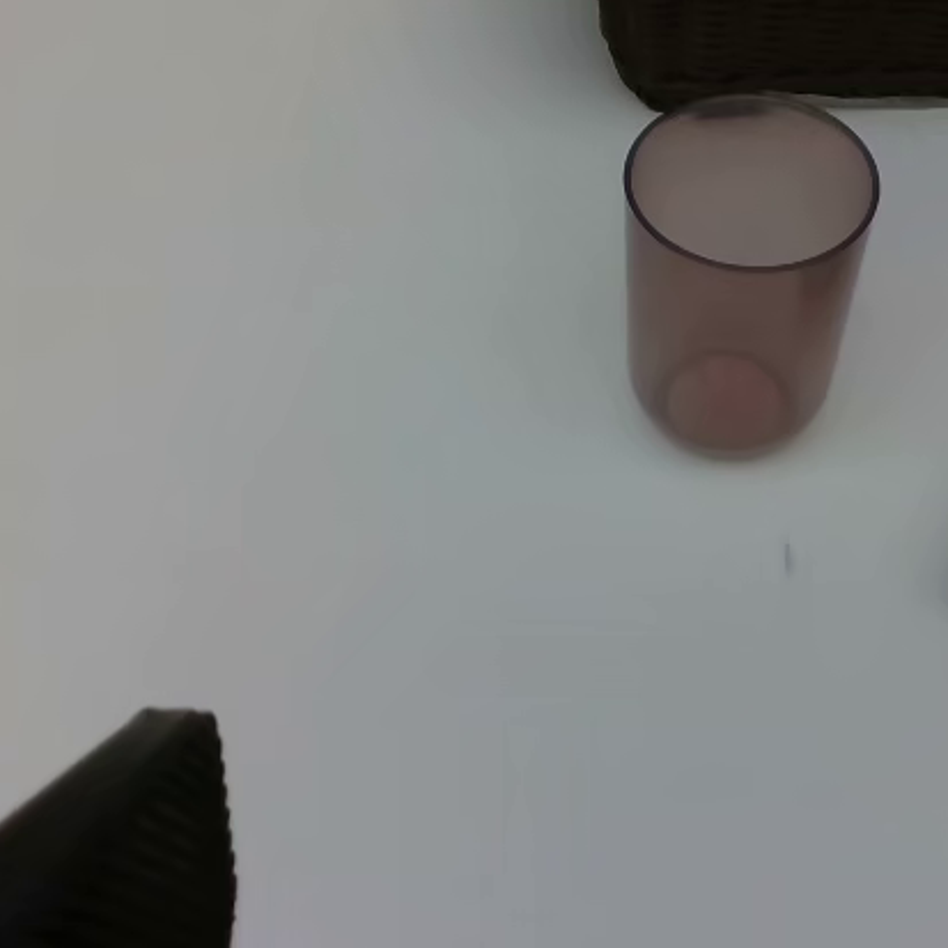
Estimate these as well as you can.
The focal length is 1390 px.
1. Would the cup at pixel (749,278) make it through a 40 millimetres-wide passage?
no
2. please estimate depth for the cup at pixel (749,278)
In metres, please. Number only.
0.367
